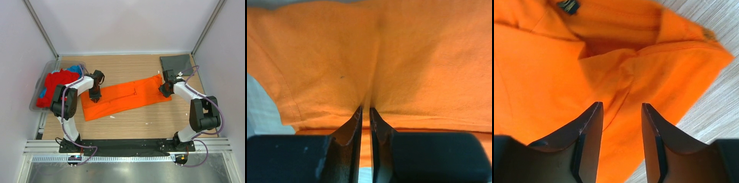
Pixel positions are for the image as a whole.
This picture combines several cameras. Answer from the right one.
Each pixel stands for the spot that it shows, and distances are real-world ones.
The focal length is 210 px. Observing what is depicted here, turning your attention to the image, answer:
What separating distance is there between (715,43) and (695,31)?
0.056ft

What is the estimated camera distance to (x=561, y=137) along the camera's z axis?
84 mm

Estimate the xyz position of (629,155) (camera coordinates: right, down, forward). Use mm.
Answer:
(14, 67, 221)

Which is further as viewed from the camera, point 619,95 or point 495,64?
point 495,64

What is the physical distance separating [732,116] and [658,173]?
12.4 cm

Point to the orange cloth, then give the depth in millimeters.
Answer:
(522,78), 215 millimeters

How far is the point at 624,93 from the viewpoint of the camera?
0.586 feet

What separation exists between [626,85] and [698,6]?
3.19 inches

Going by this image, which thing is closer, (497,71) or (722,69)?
(722,69)

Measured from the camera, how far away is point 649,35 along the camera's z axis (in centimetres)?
16.1

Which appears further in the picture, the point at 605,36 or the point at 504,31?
the point at 504,31

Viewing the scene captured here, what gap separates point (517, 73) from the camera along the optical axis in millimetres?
214

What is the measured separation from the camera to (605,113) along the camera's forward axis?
0.624ft

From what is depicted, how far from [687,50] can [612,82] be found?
66mm

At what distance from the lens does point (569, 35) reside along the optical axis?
0.583 feet

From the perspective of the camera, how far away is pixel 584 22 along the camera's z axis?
172 mm

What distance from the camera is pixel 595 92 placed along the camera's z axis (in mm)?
186

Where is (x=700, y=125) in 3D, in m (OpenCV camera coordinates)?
(0.074, 0.030, 0.185)
